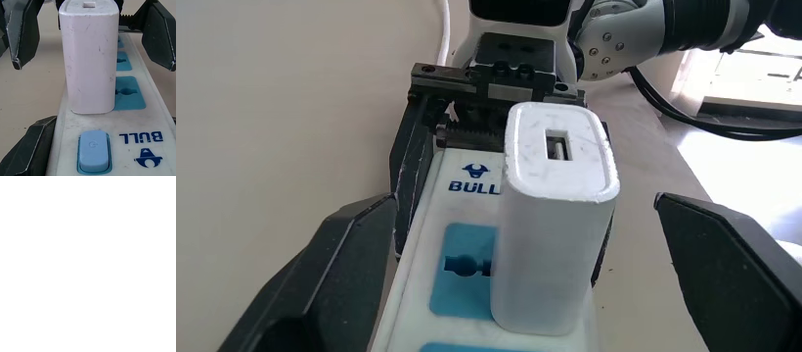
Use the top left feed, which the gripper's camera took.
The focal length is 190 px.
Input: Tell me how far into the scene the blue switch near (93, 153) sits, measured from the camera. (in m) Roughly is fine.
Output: 0.07 m
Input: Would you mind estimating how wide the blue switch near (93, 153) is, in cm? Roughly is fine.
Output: 1 cm
